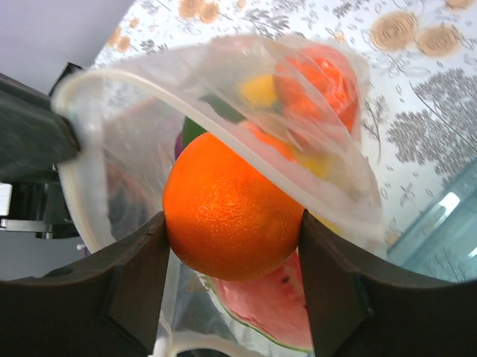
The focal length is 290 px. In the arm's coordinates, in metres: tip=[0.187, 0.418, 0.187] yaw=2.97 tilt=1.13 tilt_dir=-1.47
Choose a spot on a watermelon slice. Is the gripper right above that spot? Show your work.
Watermelon slice: pixel (267, 304)
Spot straight below the gripper: (236, 219)
Offset right in the picture ~ 0.003 m
Offset up in the picture ~ -0.047 m
Picture right, in the arm's axes = (cos(yaw), sin(yaw)) = (cos(2.97), sin(2.97)) = (-0.985, 0.171)
Picture up, in the arm's axes = (-sin(yaw), cos(yaw)) = (-0.171, -0.985)
Move = offset right * picture right + offset up * picture up = 0.003 * (-0.985, 0.171) + (-0.047) * (-0.171, -0.985) = (0.005, 0.047) m
Target = tip + move = (0.187, 0.418) + (0.005, 0.047) = (0.192, 0.465) m
Length of the move = sqrt(0.005**2 + 0.047**2) = 0.047 m
Lined up (within 0.02 m)? 0.047 >= 0.02, so no
